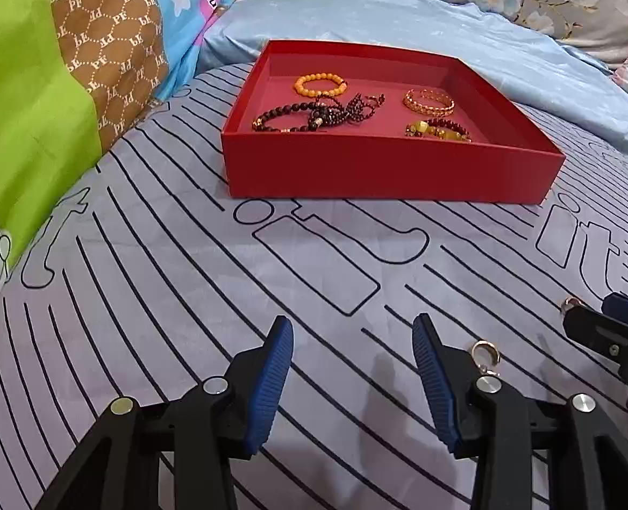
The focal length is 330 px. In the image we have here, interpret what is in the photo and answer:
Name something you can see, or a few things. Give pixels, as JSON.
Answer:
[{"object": "bracelets", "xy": [437, 131]}]

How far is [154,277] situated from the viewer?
0.167 metres

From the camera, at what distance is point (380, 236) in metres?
0.191

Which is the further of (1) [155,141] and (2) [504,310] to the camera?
(1) [155,141]

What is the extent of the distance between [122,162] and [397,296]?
0.759ft

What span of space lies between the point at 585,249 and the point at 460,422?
21.3 cm

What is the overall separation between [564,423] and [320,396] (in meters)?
0.098

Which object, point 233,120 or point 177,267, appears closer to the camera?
point 177,267

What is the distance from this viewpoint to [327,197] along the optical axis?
0.210 meters

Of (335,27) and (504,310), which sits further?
(335,27)

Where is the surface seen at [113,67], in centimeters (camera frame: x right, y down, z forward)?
(-19.6, -16.9, 23.3)

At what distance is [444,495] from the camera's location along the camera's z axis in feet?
0.334

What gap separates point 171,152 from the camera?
0.791 ft

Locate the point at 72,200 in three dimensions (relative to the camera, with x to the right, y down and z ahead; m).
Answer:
(-0.186, -0.037, 0.202)

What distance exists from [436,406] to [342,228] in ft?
0.423

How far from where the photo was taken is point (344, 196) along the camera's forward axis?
210 mm

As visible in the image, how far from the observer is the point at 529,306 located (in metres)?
0.160

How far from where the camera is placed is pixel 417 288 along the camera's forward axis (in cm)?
16.9
